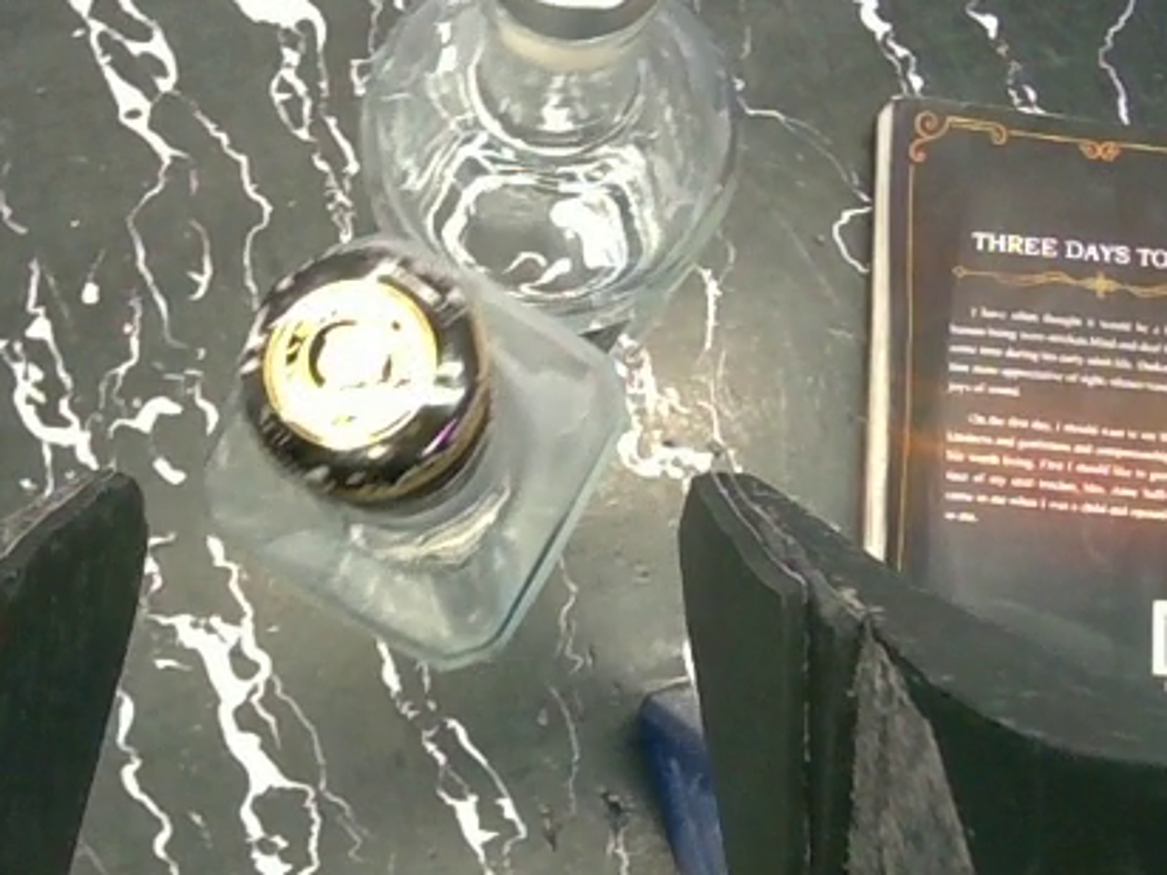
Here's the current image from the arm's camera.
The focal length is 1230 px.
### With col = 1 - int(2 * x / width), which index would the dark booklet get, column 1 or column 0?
column 0

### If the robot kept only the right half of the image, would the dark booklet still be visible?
yes

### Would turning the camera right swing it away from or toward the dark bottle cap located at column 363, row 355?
away from

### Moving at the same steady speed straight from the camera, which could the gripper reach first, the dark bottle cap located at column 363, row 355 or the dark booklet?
the dark bottle cap

